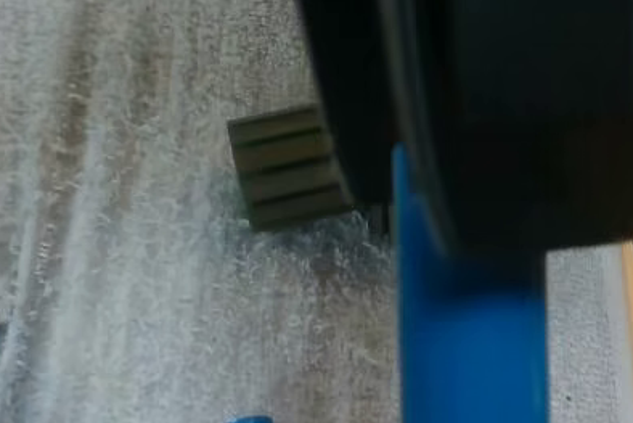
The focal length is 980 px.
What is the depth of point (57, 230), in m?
0.348
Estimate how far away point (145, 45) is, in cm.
38.5
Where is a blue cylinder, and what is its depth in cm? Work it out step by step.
Pixel: (471, 317)
Opposite edges: (402, 366), (547, 362)
Size in the image = √((547 - 402)² + (366 - 362)²) = 145 px
Physical size ≈ 1.4 cm
Distance from the camera = focal length · physical size / size in the image = 980 · 1.4 / 145 = 9.5 cm
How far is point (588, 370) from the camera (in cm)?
33.2
